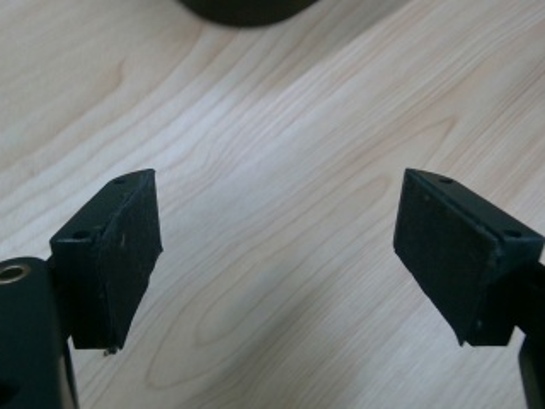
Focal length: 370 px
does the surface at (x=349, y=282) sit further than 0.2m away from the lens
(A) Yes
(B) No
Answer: B
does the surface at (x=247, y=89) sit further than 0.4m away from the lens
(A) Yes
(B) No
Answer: B
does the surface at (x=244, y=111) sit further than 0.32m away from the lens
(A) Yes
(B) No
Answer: B
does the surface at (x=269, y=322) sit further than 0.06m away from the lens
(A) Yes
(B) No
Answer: A
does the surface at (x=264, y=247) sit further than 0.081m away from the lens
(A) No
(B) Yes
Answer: B
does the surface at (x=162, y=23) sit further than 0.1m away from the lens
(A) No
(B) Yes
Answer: B
